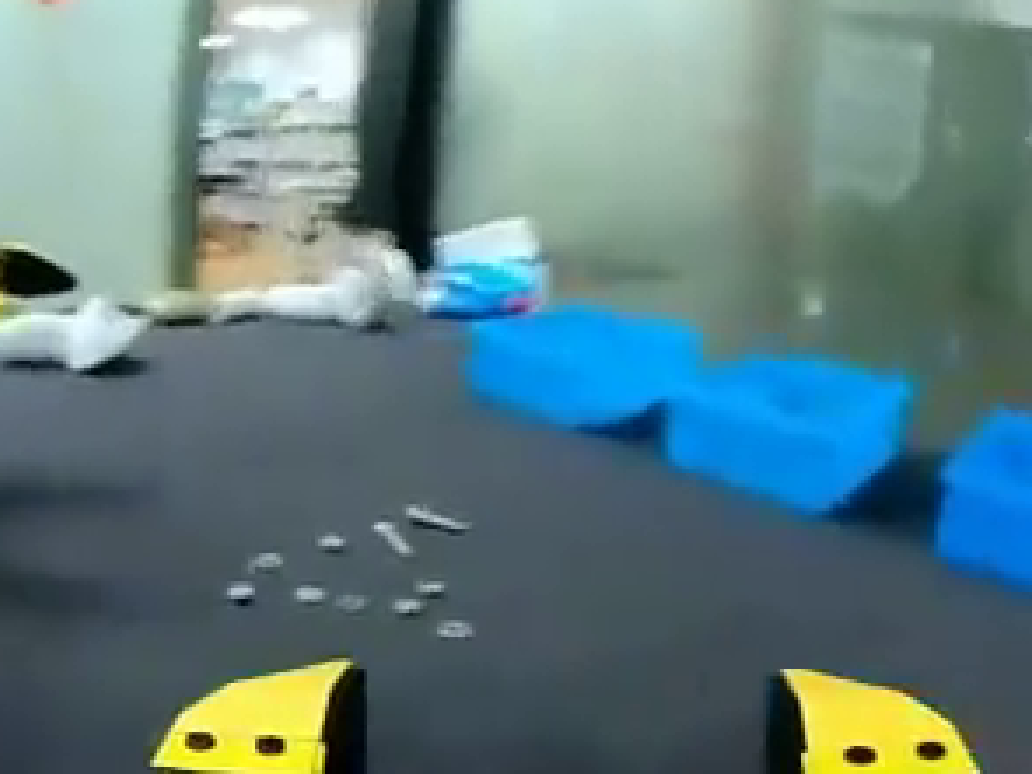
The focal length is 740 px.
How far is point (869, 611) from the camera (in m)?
0.29
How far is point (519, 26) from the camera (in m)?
0.89
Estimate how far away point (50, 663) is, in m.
0.19
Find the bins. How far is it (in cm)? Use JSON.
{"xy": [585, 362], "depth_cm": 49.1}
